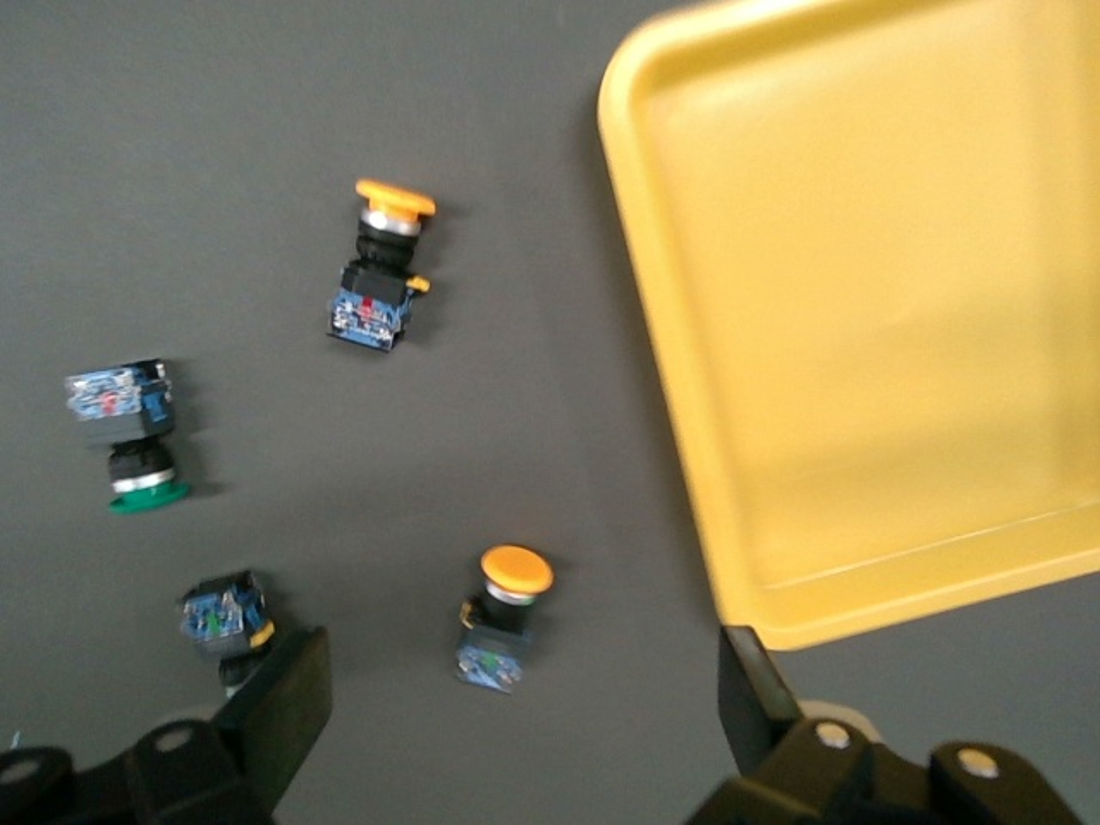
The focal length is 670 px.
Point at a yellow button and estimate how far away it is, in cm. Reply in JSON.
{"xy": [513, 568], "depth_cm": 37.9}
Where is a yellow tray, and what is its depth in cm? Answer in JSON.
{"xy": [856, 181], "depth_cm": 33.9}
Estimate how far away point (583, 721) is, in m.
0.43
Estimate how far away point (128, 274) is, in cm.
35.1
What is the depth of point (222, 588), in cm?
38.1
